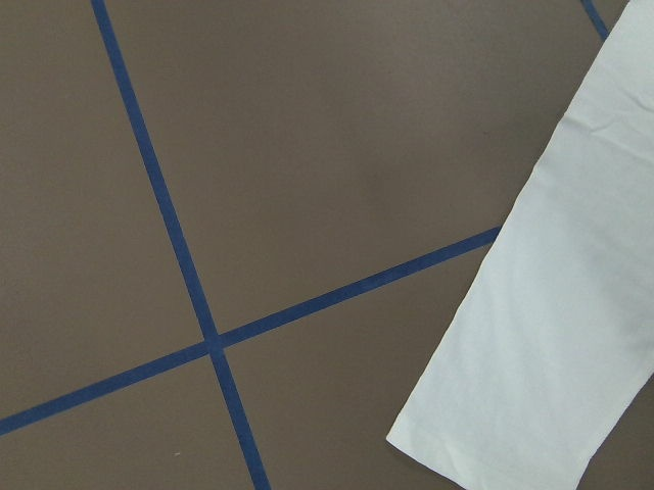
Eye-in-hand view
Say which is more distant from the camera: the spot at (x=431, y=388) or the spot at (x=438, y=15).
spot at (x=438, y=15)
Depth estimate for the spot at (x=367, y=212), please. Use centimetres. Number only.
36.5
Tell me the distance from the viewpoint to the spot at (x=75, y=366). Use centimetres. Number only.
32.6
